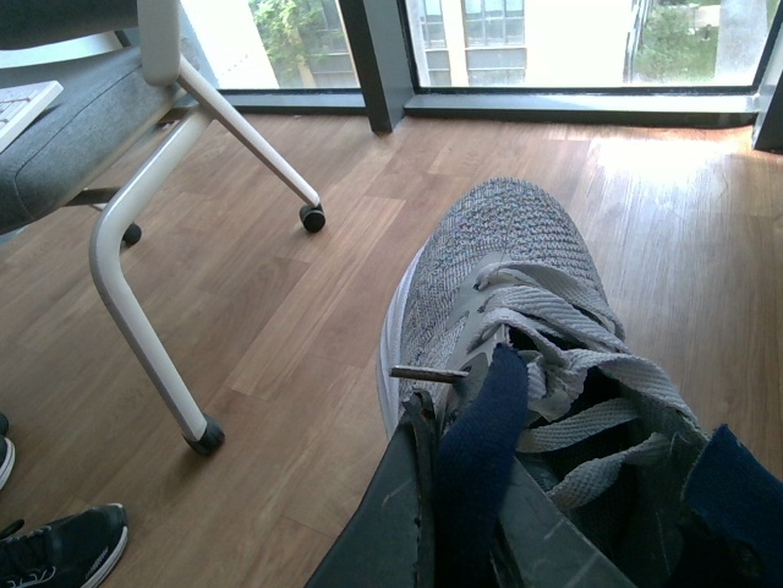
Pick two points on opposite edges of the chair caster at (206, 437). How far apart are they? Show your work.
Actual size ≈ 4.7 cm
Endpoints: (196, 451), (217, 423)
Apparent size = √((217 − 196)² + (451 − 423)²) = 35 px
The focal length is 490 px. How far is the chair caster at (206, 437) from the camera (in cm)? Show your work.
Depth = focal length × actual size / apparent size = 490 × 4.7 / 35 = 65.8 cm
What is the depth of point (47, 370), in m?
0.949
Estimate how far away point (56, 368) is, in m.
0.945
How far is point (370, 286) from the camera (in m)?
0.893
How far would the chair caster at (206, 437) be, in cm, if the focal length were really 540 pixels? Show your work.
Depth = focal length × actual size / apparent size = 540 × 4.7 / 35 = 72.5 cm
